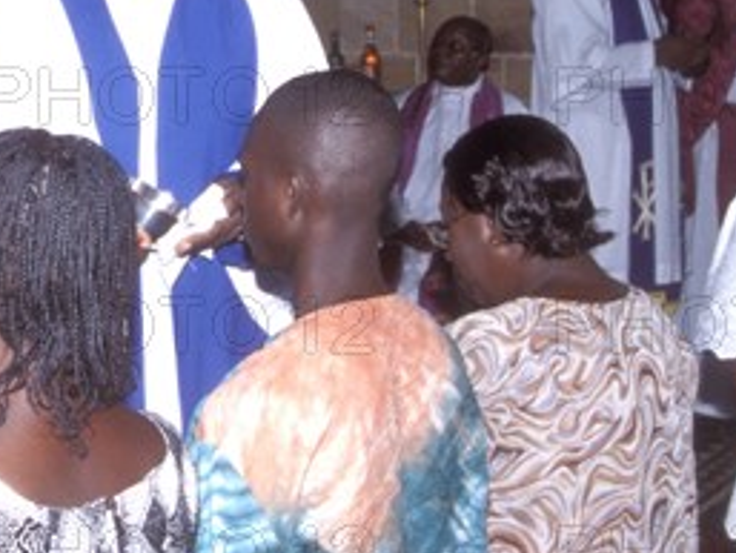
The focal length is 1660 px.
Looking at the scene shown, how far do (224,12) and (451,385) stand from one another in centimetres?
135

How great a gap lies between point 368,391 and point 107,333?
1.23ft

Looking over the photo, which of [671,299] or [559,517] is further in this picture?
[671,299]

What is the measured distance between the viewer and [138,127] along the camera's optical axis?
324 centimetres

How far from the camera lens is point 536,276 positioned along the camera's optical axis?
8.30 ft

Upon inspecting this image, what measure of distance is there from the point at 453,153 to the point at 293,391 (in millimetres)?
705

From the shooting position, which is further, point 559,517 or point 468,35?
point 468,35

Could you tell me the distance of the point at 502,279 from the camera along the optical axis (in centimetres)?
256

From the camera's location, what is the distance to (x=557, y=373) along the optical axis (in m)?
2.40

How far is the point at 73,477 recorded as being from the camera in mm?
1808

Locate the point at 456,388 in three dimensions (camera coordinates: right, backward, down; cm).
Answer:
(12, -221, 15)

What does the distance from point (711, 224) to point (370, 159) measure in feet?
17.6

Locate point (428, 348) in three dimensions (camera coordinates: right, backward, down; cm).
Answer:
(8, -219, 9)

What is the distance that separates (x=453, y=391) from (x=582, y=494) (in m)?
0.33

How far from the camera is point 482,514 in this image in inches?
89.7

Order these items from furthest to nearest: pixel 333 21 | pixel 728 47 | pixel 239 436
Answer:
1. pixel 333 21
2. pixel 728 47
3. pixel 239 436

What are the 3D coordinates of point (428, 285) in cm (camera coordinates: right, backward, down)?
(26, -726, 4)

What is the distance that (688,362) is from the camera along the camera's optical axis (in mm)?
2569

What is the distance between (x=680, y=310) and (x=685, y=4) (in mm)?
1339

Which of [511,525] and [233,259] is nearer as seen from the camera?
[511,525]

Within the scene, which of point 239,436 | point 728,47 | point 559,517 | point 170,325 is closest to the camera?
point 239,436

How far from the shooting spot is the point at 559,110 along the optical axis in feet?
22.6

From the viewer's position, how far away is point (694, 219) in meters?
7.32
